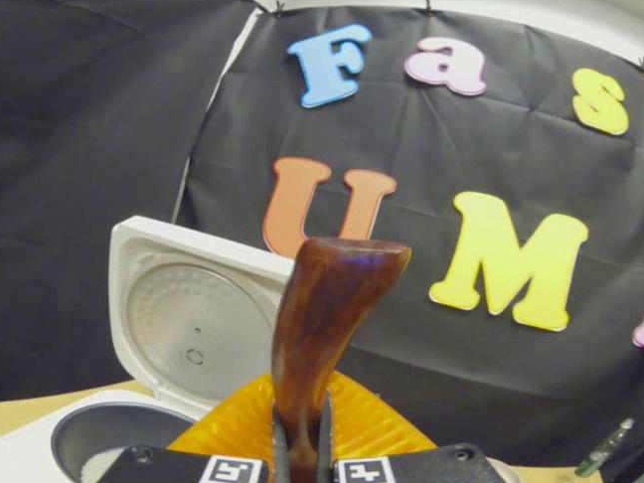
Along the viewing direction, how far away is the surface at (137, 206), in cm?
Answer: 73.4 cm.
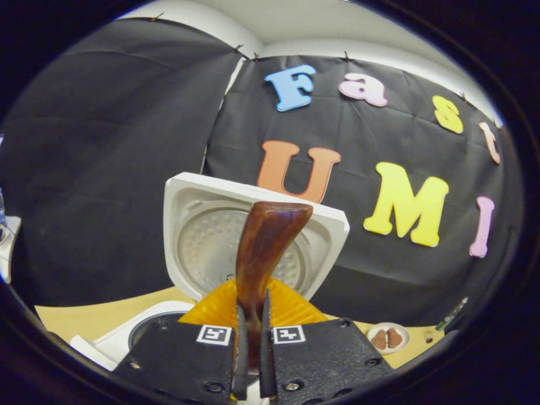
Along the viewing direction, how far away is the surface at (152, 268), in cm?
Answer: 62.7 cm.
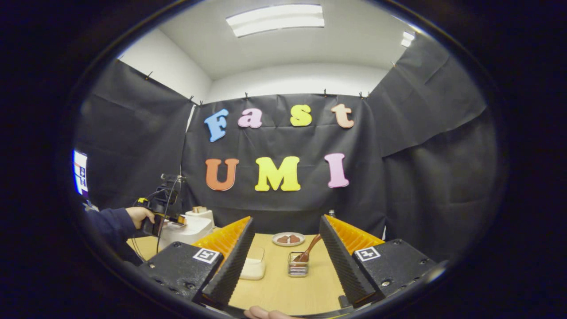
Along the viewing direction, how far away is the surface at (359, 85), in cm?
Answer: 159.9 cm.
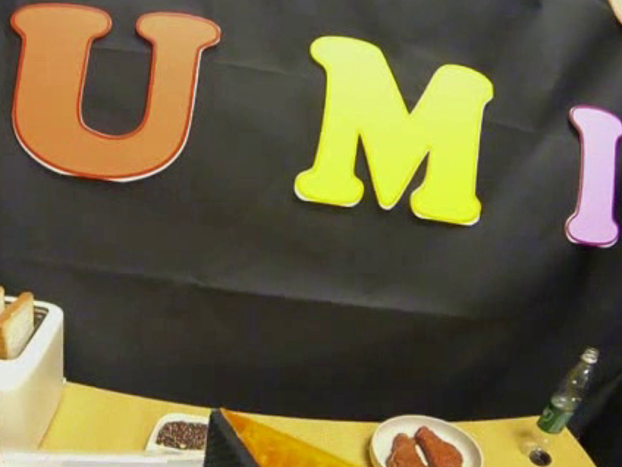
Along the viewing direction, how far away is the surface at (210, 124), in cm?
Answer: 67.9 cm.
